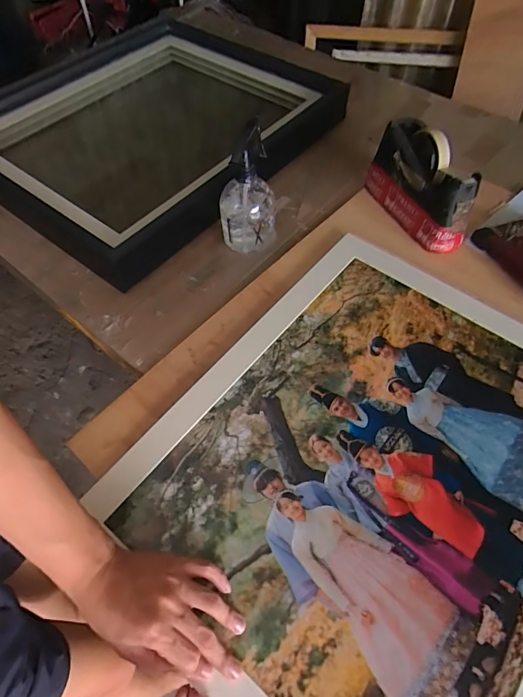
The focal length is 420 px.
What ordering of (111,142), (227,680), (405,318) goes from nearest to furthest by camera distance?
1. (227,680)
2. (405,318)
3. (111,142)

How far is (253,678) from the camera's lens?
382mm

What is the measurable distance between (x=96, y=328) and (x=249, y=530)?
352mm

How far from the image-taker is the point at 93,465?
48.8cm

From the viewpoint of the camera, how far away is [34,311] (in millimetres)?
1552

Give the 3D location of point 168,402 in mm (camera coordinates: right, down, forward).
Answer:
(-117, 67, 530)

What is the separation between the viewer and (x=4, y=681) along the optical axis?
0.443m

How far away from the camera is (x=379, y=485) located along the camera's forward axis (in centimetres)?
47.1

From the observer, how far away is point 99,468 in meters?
0.486

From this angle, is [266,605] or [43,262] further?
[43,262]

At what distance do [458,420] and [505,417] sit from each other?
5.7 cm

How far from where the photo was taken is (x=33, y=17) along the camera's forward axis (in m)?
1.613

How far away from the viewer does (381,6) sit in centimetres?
121.0

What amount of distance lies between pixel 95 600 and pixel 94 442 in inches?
7.04

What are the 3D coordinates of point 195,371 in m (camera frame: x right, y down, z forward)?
(-0.086, 0.030, 0.554)

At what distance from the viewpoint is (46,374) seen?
4.677ft

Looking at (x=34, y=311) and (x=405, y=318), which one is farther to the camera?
(x=34, y=311)

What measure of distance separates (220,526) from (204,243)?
0.434 m

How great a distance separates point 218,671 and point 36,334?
1392 mm

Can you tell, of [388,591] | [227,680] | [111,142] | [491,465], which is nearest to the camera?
[227,680]

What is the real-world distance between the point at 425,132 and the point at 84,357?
4.035 feet

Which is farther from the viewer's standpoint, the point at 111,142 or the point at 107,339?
the point at 111,142

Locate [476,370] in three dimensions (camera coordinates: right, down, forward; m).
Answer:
(0.281, 0.029, 0.550)
